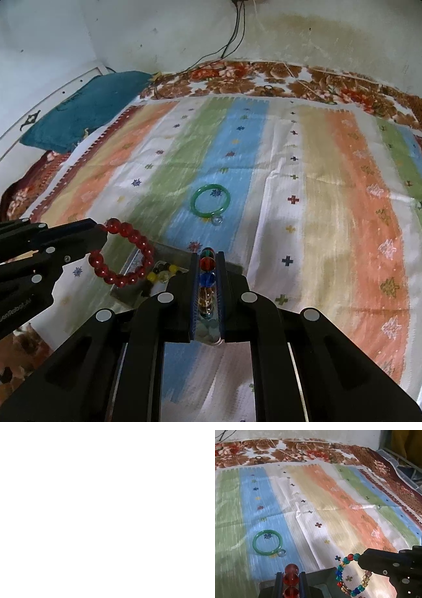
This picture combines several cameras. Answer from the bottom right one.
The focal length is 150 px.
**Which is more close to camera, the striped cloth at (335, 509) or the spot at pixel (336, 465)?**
striped cloth at (335, 509)

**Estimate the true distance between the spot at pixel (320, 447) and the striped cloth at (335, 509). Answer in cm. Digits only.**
65.5

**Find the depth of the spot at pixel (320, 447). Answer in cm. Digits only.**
96.3

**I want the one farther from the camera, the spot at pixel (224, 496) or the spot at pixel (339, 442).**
spot at pixel (339, 442)

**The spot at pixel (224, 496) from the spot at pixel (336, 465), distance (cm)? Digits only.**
65.7

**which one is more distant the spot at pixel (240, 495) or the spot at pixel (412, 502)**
spot at pixel (412, 502)

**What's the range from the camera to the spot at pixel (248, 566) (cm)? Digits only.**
26.7

